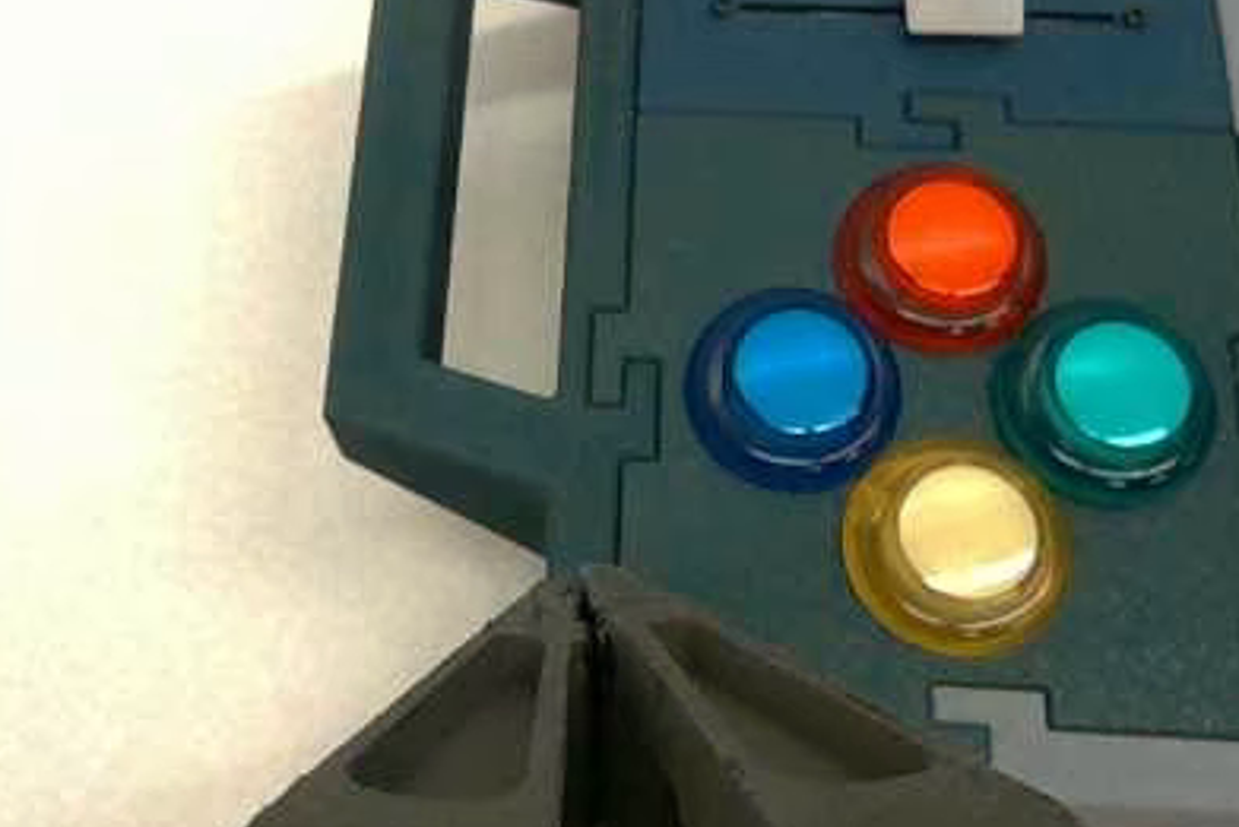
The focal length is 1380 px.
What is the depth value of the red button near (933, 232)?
8.4 in
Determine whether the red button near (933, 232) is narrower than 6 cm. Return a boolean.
True
